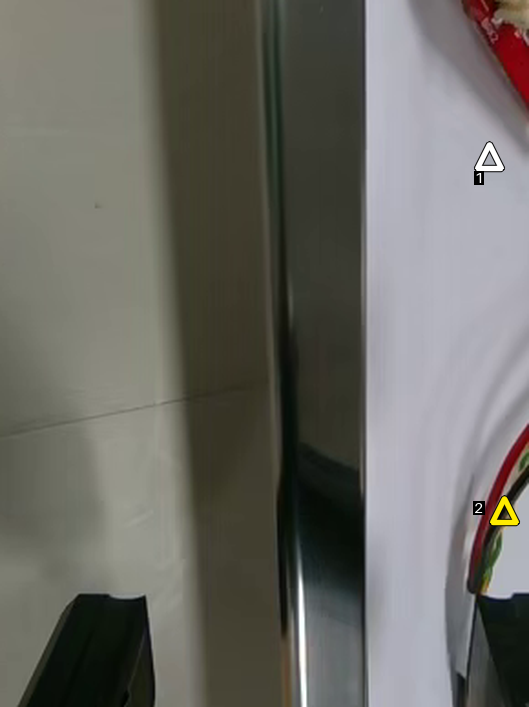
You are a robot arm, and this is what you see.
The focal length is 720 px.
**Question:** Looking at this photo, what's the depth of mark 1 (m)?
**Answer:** 0.123 m.

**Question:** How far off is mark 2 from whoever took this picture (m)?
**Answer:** 0.153 m.

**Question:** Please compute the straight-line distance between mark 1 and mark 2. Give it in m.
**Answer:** 0.075 m.

